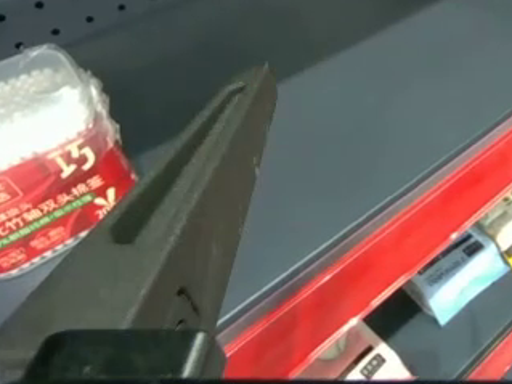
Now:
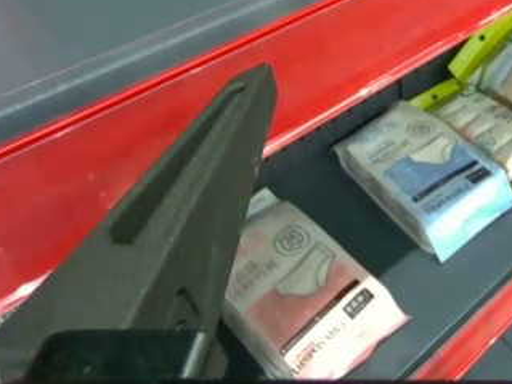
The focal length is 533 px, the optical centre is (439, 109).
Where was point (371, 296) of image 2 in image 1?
[383, 360]
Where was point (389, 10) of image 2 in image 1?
[406, 233]
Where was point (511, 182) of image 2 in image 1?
[501, 253]
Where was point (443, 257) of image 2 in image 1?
[443, 322]
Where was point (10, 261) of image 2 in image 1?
out of view
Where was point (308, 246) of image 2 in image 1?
hidden
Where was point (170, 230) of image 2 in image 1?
on the gripper
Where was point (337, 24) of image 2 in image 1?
[374, 252]
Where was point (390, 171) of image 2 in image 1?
hidden
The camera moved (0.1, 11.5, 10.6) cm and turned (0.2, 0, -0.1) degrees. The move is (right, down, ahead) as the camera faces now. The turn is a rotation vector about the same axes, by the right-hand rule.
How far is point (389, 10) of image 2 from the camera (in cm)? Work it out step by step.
In image 1: (406, 233)
Lens distortion: small
Corrected for the turn = (406, 233) rotated by (-0.2, 0, 0.1) degrees = (406, 235)
Shift in y = 235 - 10 = 225 px
Pixels from centre = 235 - 109 = 126 px
Depth = (focal length · move down - pixels from centre · move ahead) / shift = (533 · 11.5 - 126 · 10.6) / 225 = (6129.5 - 1335.6) / 225 = 4793.9 / 225 = 21.3 cm
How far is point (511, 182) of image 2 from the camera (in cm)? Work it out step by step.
In image 1: (501, 253)
Lens distortion: small
Corrected for the turn = (501, 253) rotated by (-0.2, 0, 0.1) degrees = (501, 255)
Shift in y = 255 - 182 = 73 px
Pixels from centre = 255 - 109 = 146 px
Depth = (focal length · move down - pixels from centre · move ahead) / shift = (533 · 11.5 - 146 · 10.6) / 73 = (6129.5 - 1547.6) / 73 = 4581.9 / 73 = 62.8 cm
